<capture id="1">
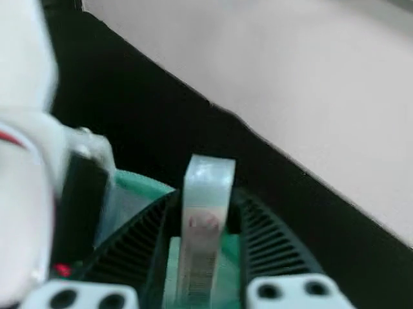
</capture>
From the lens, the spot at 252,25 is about 0.322 m away.
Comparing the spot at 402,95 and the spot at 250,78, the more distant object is the spot at 250,78.
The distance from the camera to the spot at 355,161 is 0.345 m.
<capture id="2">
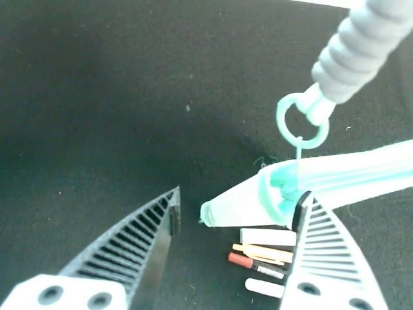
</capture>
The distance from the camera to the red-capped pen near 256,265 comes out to 0.304 m.
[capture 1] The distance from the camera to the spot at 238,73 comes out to 0.374 m.
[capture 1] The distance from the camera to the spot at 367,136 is 0.316 m.
